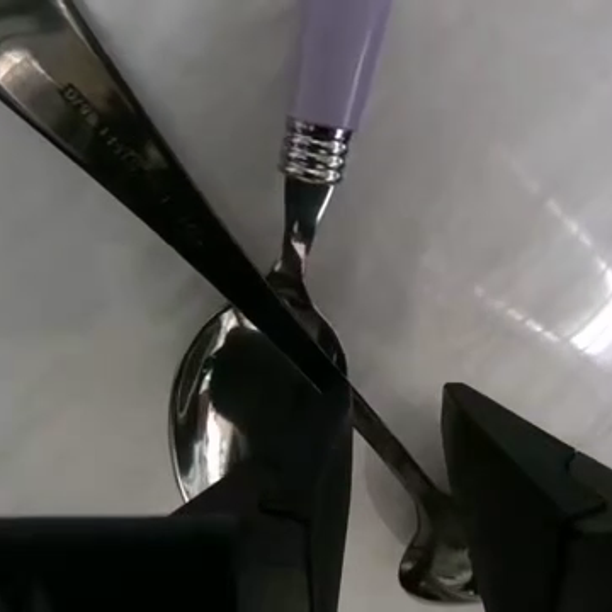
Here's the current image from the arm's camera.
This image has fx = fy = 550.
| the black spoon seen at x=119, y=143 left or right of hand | Left |
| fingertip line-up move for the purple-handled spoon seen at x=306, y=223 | Left 18 mm / up 33 mm |
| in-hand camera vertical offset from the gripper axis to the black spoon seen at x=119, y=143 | Up 50 mm |
